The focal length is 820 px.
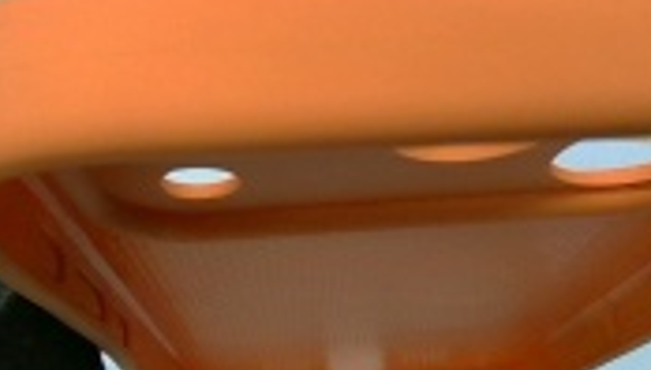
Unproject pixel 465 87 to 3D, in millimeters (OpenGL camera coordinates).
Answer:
(8, 5, -44)

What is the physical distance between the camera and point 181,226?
70 millimetres

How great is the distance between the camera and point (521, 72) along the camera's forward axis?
4.4 centimetres

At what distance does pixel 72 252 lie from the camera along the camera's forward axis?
0.069 metres

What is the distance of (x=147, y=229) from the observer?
69mm

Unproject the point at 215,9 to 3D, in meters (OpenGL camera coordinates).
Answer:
(-0.006, 0.010, -0.045)

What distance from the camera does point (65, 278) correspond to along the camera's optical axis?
0.069 m

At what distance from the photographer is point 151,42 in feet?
0.147

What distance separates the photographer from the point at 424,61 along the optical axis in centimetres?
4.4

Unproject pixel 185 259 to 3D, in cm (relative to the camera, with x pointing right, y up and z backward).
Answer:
(-1.3, -0.7, -7.7)

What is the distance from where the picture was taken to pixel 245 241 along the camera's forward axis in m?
0.071

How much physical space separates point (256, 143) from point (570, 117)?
0.056ft

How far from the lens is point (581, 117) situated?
44 mm
